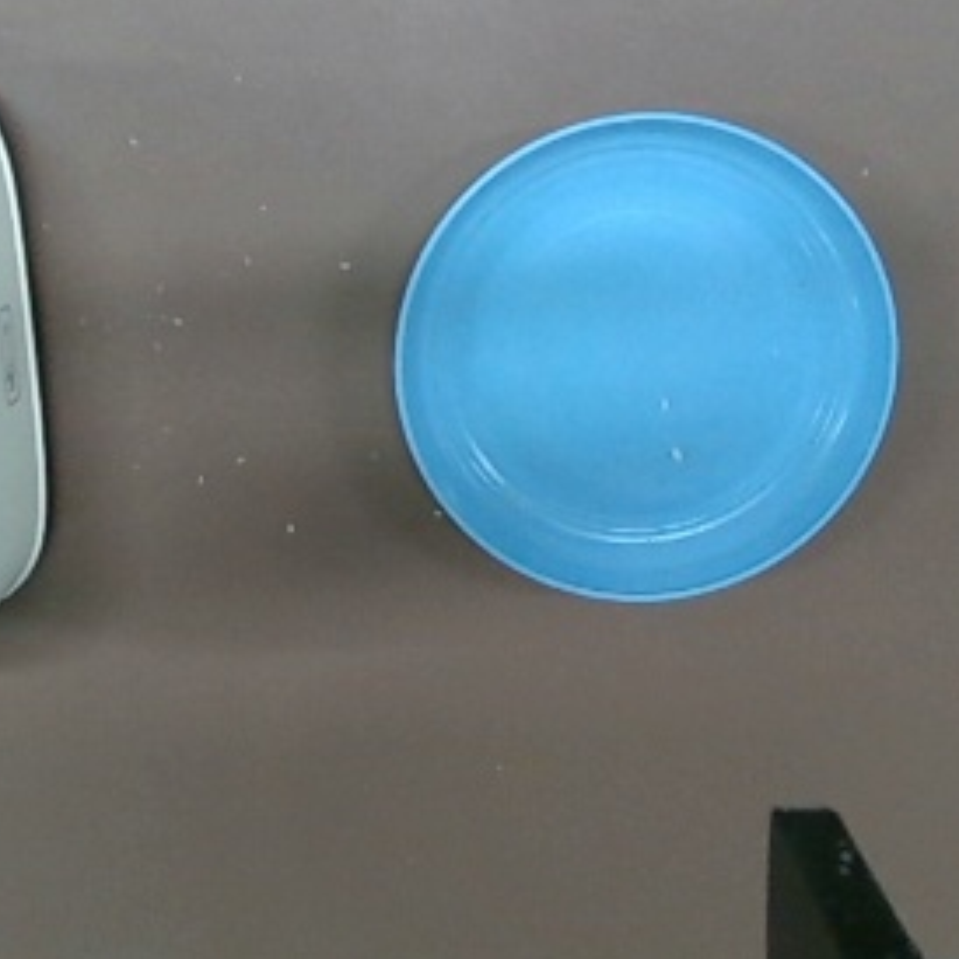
Question: is the blue plate at column 645, row 351 narrow enough for a gripper opening of 50 cm?
Answer: yes

Question: Without touching the camera, which way should the blue plate at column 645, row 351 be moved sideways so that it's centred horizontally in the frame?
Answer: left

